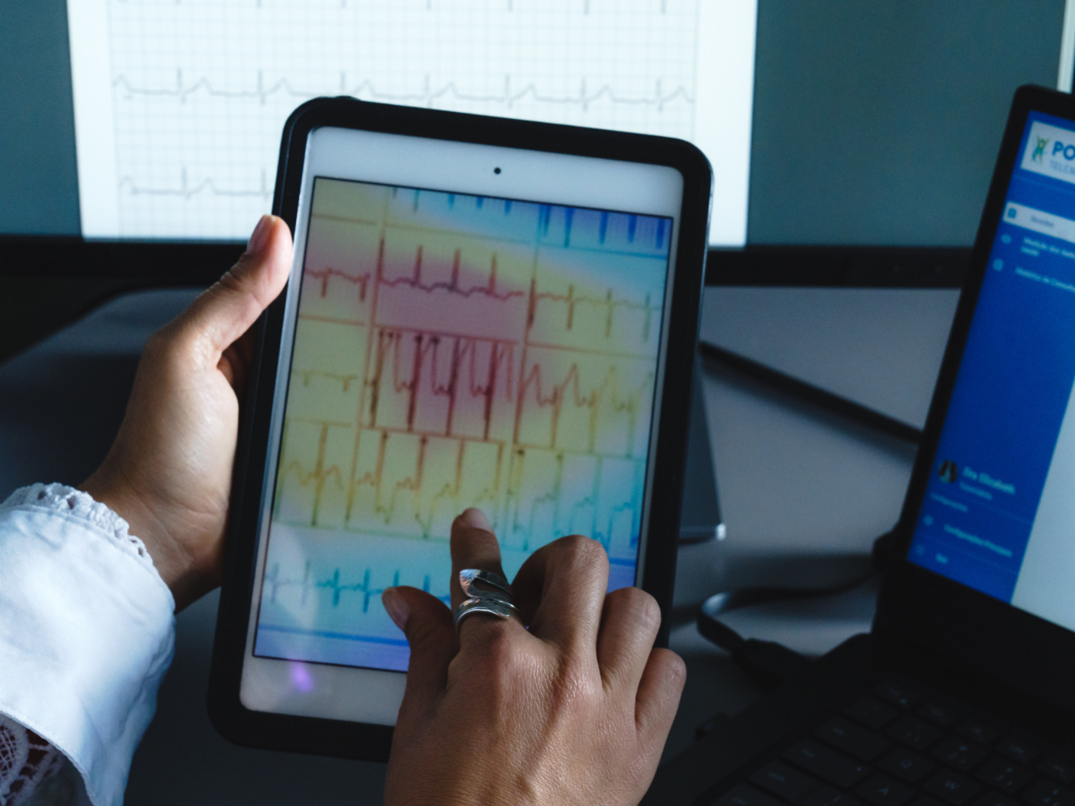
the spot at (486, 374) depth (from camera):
51.6 cm
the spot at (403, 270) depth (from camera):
51.5 cm
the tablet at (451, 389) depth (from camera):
51.6 cm
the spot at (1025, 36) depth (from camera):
59.7 cm
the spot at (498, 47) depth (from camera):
59.3 cm
